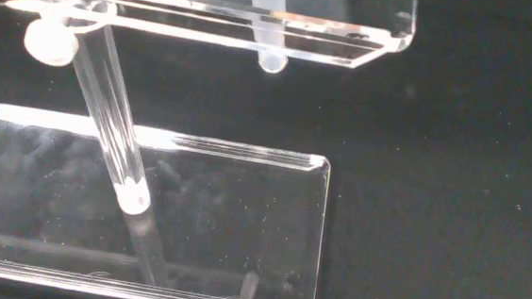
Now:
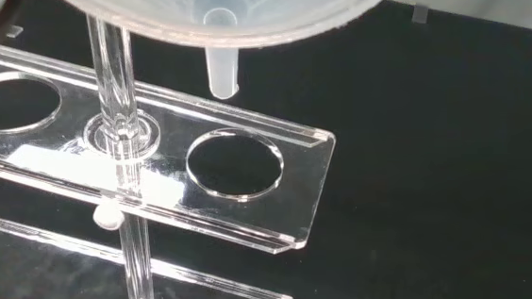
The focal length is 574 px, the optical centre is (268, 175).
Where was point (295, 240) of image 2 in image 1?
[393, 36]
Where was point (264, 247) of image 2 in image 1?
[334, 58]
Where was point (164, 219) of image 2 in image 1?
[149, 24]
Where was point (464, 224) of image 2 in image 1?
[528, 46]
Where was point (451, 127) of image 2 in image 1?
out of view
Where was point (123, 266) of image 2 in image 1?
[96, 138]
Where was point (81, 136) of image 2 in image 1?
out of view
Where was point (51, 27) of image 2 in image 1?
out of view
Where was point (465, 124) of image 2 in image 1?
out of view
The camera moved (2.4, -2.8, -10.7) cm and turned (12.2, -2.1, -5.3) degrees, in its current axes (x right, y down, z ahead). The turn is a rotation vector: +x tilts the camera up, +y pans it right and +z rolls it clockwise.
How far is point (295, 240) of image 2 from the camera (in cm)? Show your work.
Same point in image 1: (393, 36)
Lens distortion: small
With the camera's turn undone = (393, 36) rotated by (-12.2, 2.1, 5.3) degrees = (418, 173)
Parallax in x = 418 − 295 = 123 px
Pixels from centre = 418 − 268 = 150 px
Depth = (focal length × move right − pixels from centre × move ahead) ÷ parallax = (574 × 2.4 − 150 × (-10.7)) ÷ 123 = (1377.6 − (-1605)) ÷ 123 = 2982.6 ÷ 123 = 24.2 cm
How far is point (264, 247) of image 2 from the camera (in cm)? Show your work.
Same point in image 1: (334, 58)
Lens distortion: small
With the camera's turn undone = (334, 58) rotated by (-12.2, 2.1, 5.3) degrees = (359, 189)
Parallax in x = 359 − 264 = 95 px
Pixels from centre = 359 − 268 = 91 px
Depth = (focal length × move right − pixels from centre × move ahead) ÷ parallax = (574 × 2.4 − 91 × (-10.7)) ÷ 95 = (1377.6 − (-973.7)) ÷ 95 = 2351.3 ÷ 95 = 24.8 cm
